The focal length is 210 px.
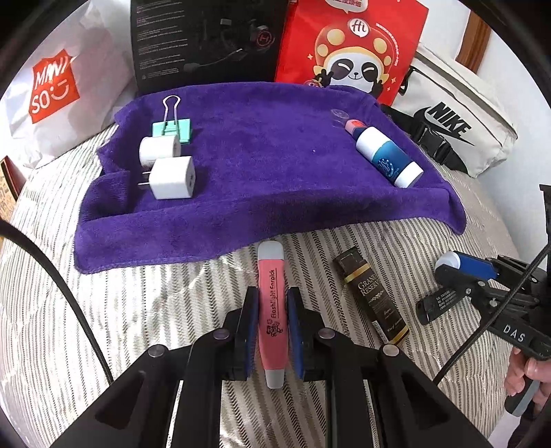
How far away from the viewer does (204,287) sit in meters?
0.126

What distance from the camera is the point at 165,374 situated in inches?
2.23

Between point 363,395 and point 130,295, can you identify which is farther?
point 130,295

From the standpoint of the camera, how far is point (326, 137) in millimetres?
221

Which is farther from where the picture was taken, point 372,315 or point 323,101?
point 323,101

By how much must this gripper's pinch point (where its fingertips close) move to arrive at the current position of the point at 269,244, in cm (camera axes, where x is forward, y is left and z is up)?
(0.2, 0.1, 3.1)

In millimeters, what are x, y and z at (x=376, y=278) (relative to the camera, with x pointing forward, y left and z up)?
(134, -73, -28)

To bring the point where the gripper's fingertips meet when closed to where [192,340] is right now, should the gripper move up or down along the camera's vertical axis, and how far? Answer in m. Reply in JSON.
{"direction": "down", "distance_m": 0.026}

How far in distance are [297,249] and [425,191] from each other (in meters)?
0.132

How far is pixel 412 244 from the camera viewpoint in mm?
165

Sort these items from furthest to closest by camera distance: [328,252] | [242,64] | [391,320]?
1. [242,64]
2. [328,252]
3. [391,320]

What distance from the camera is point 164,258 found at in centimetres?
12.5

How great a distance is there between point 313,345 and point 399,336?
8.3 cm

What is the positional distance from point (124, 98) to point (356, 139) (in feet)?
1.090

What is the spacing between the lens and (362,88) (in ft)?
0.866

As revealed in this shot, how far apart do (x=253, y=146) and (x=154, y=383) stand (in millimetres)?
201

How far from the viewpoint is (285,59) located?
0.218 meters

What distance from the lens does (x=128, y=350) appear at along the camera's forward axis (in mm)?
97

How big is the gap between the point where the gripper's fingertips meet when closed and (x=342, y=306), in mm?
48

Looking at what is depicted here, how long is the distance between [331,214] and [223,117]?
0.589 feet

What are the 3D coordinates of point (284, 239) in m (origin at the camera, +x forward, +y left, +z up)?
(0.150, -0.009, 0.000)

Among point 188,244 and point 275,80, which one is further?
point 275,80

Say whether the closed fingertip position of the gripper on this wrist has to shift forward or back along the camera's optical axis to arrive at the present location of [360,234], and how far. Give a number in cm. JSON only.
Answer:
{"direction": "forward", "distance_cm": 3.2}

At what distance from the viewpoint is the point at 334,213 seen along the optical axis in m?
0.142

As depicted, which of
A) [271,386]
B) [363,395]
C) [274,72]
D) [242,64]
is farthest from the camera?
[274,72]

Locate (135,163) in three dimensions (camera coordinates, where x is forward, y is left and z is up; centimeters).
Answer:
(15.3, 12.3, 6.8)

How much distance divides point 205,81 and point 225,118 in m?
0.092
